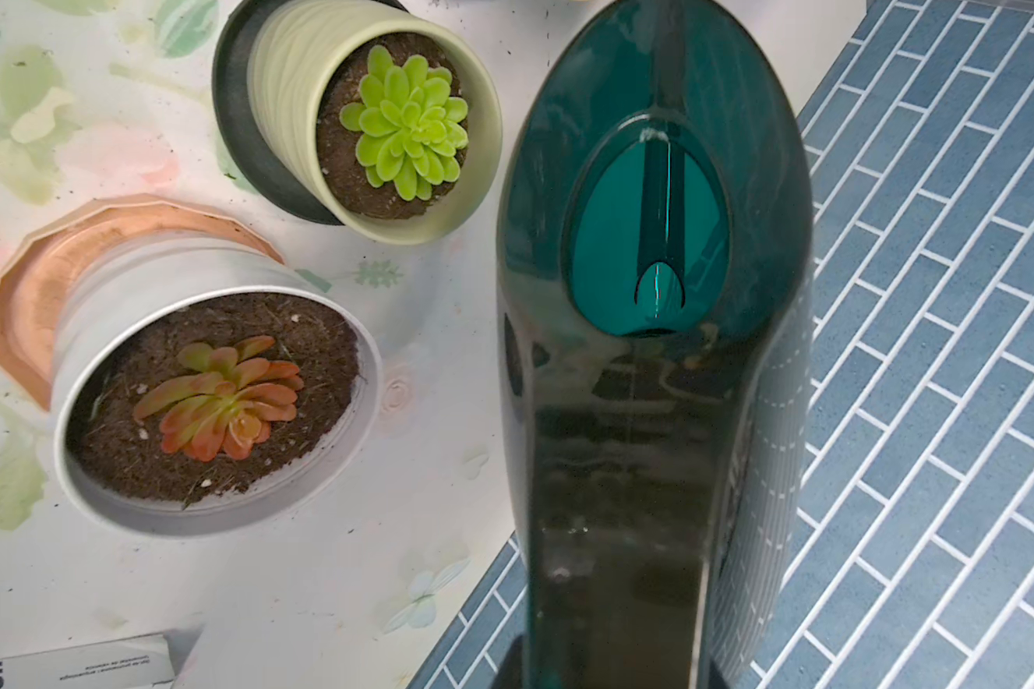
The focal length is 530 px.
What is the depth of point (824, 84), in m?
0.73
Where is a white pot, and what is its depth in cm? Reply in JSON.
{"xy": [162, 273], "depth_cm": 22.3}
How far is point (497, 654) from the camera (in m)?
0.70
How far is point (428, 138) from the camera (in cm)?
26.6
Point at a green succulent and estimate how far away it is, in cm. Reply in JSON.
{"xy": [407, 114], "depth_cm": 25.9}
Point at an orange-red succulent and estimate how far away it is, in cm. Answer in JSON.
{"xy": [224, 403], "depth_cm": 25.0}
